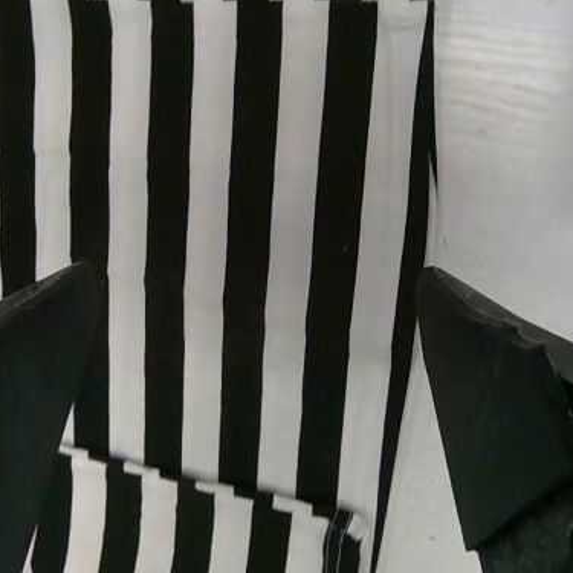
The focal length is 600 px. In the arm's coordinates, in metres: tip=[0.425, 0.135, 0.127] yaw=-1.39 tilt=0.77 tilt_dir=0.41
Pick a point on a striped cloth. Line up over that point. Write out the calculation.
Striped cloth: pixel (223, 145)
Spot straight below the gripper: (322, 218)
Gap right in the image ~ -0.044 m
Gap up in the image ~ 0.030 m
Image right, in the arm's axes = (cos(yaw), sin(yaw)) = (cos(-1.39), sin(-1.39)) = (0.180, -0.984)
Image up, in the arm's axes = (-sin(yaw), cos(yaw)) = (0.984, 0.180)
Move = gap right * image right + gap up * image up = -0.044 * (0.180, -0.984) + 0.030 * (0.984, 0.180) = (0.022, 0.049) m
New position = tip + move = (0.425, 0.135) + (0.022, 0.049) = (0.447, 0.184) m
Distance to move = sqrt(0.022**2 + 0.049**2) = 0.054 m
Lined up to begin with (within 0.02 m)? 0.054 >= 0.02, so no
